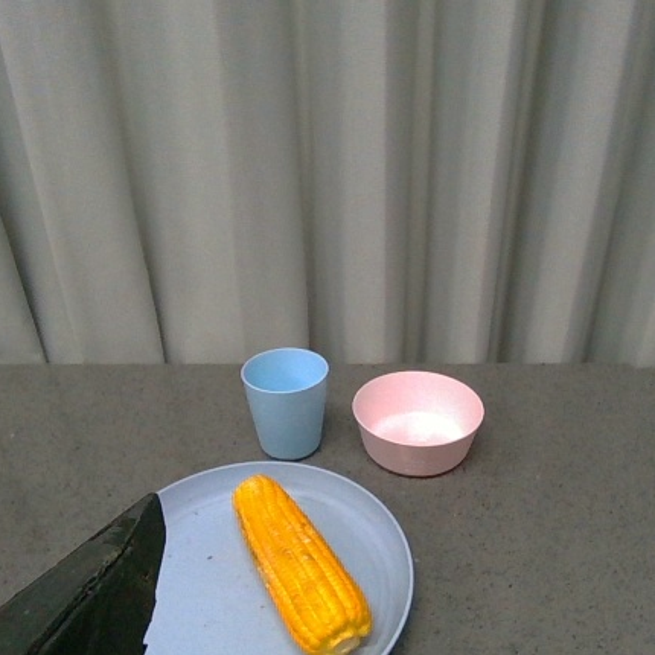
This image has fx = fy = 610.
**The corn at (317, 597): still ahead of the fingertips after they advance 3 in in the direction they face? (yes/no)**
yes

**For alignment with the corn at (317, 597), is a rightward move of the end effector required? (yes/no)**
no

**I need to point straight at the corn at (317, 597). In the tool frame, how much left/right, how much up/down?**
1.1 in to the left, 9.2 in down

